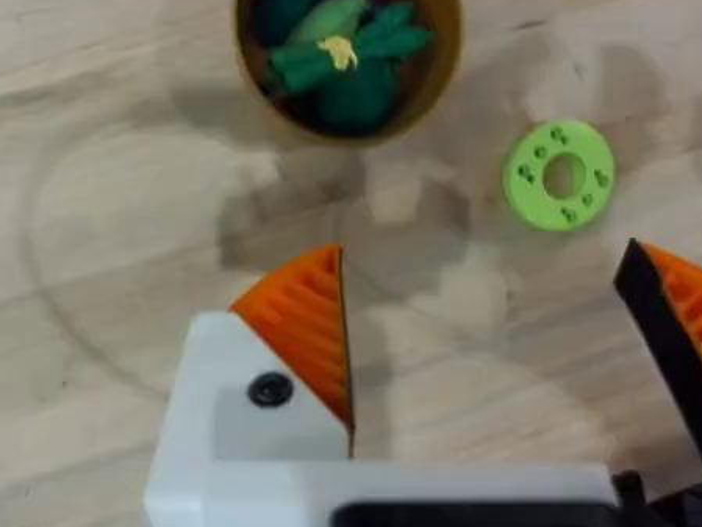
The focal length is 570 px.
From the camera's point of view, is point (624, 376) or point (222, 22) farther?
point (624, 376)

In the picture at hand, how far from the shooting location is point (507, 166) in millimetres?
457

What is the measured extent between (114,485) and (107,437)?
0.037m

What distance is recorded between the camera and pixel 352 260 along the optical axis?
0.450 metres

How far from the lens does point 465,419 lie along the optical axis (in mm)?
476

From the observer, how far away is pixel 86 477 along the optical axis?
1.382 ft

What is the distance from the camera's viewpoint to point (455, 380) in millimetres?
473

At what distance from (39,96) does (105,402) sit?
0.743ft

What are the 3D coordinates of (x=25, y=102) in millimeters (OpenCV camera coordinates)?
(-229, -113, 400)

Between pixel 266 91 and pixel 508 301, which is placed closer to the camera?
pixel 266 91

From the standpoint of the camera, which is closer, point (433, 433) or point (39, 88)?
point (39, 88)

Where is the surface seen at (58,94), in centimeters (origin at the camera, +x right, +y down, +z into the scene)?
(-20.7, -12.0, 40.3)

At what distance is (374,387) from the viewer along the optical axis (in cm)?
46.1

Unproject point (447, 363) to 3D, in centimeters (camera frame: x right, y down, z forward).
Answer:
(8.0, 8.3, 47.1)

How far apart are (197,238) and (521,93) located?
11.20 inches

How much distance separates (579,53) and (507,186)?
131 millimetres

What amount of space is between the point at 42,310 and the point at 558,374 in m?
0.415

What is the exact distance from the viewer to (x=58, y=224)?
41.0 cm

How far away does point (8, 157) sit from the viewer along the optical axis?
40.0 centimetres

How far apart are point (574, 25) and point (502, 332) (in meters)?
0.260

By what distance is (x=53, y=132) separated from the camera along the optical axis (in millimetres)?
404
